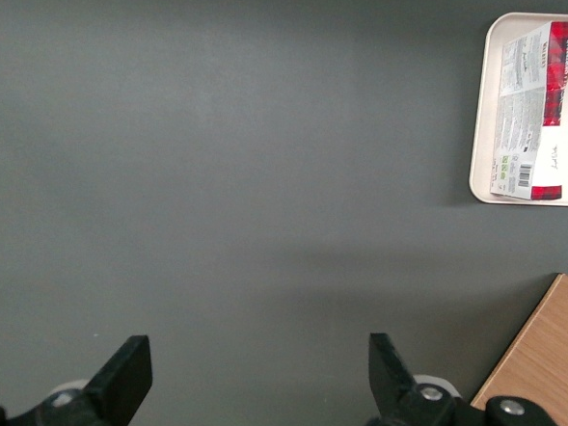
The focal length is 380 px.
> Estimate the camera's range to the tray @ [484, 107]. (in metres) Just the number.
0.543
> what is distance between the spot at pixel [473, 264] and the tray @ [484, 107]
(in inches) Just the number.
9.3
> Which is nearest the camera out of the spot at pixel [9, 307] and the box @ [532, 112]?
box @ [532, 112]
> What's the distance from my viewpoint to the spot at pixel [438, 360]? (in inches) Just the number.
23.8
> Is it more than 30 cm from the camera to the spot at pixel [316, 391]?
Yes.
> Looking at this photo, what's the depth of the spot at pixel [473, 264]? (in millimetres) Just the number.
580
